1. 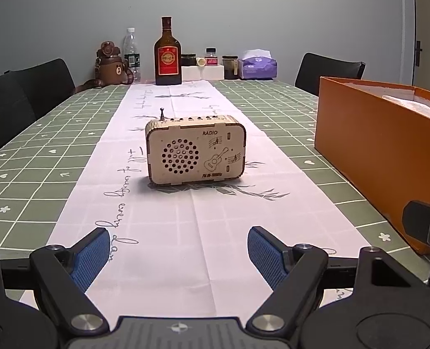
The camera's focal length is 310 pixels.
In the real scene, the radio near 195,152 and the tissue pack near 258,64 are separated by ninety-seven centimetres, point to point.
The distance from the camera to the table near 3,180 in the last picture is thirty-six centimetres.
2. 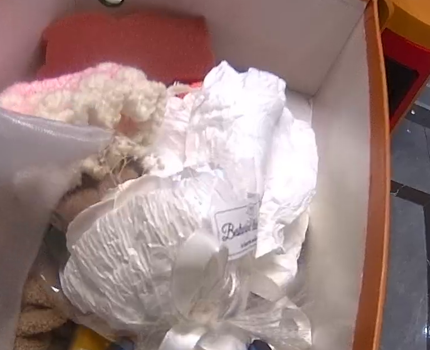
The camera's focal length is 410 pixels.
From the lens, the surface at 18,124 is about fourteen centimetres away.
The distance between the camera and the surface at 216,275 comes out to thirteen centimetres.
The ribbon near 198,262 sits twelve centimetres from the camera.
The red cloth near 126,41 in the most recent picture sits twenty-eight centimetres from the camera.
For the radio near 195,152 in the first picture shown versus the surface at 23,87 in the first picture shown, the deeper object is the surface at 23,87 in the first picture shown.
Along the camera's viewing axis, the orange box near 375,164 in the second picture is eighteen centimetres out.
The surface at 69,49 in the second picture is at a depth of twenty-seven centimetres.
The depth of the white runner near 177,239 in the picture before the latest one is twenty-seven centimetres.
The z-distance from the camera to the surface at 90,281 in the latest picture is thirteen centimetres.
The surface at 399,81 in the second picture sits ninety-eight centimetres from the camera.
